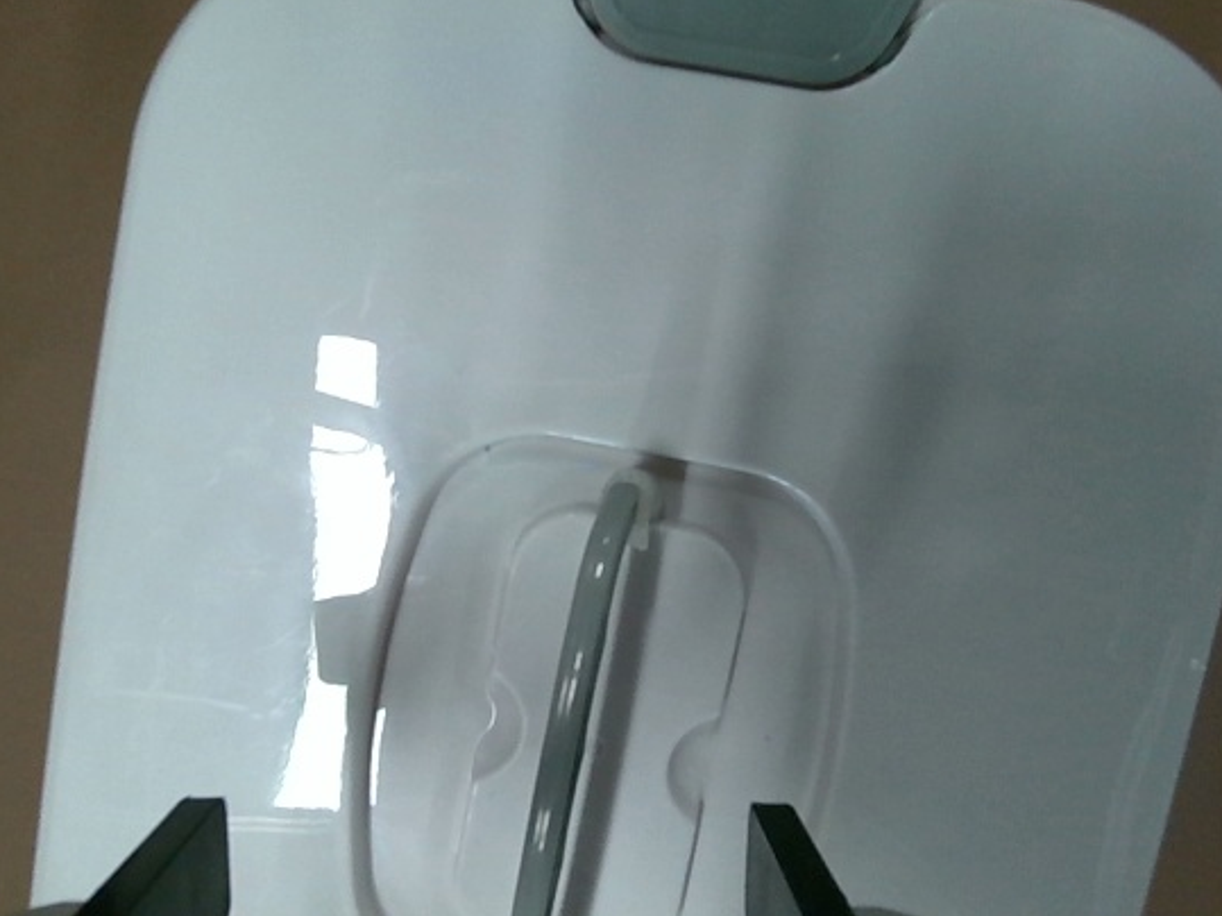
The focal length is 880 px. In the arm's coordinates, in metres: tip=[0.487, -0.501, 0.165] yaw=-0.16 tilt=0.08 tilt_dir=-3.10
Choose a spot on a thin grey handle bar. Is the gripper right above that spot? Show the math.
Thin grey handle bar: at (581, 685)
Spot straight below the gripper: (515, 743)
Gap right in the picture ≈ 0.015 m
Gap up in the picture ≈ 0.015 m
Picture right, in the arm's axes = (cos(yaw), sin(yaw)) = (cos(-0.16), sin(-0.16)) = (0.987, -0.159)
Picture up, in the arm's axes = (-sin(yaw), cos(yaw)) = (0.159, 0.987)
Move = gap right · picture right + gap up · picture up = 0.015 · (0.987, -0.159) + 0.015 · (0.159, 0.987) = (0.017, 0.012) m
Target = tip + move = (0.487, -0.501) + (0.017, 0.012) = (0.504, -0.489) m
Length of the move = √(0.017² + 0.012²) = 0.021 m
Lined up (within 0.02 m)? 0.021 ≥ 0.02, so no
